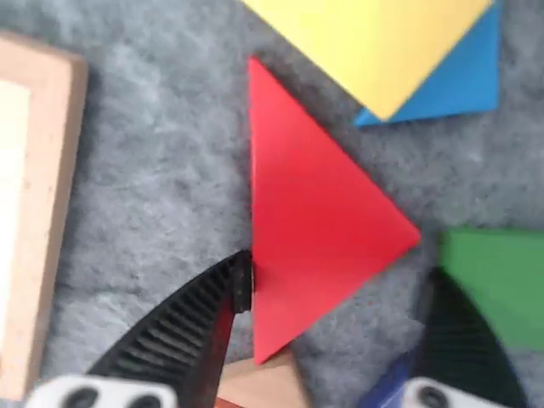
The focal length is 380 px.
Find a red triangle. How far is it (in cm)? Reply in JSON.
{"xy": [327, 229], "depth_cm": 11.0}
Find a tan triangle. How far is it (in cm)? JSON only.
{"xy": [270, 384], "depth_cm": 13.0}
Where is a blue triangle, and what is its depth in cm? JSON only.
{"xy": [461, 85], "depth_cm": 9.4}
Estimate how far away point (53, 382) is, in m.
0.071
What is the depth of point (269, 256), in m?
0.114
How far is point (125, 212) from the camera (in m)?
0.118
